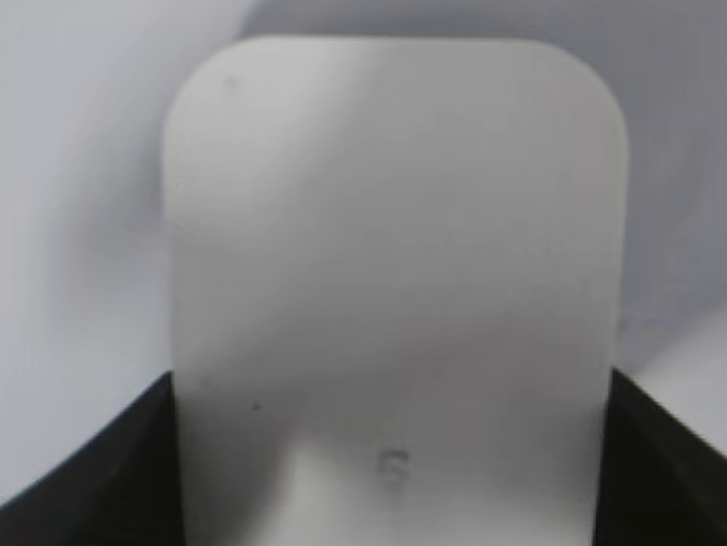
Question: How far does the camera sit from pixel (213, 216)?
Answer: About 98 millimeters.

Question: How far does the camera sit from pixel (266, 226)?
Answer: About 98 millimeters.

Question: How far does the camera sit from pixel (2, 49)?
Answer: About 129 millimeters.

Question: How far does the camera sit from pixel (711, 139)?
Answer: About 127 millimeters.

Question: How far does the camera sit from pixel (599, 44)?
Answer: About 123 millimeters.

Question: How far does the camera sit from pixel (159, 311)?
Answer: About 143 millimeters.

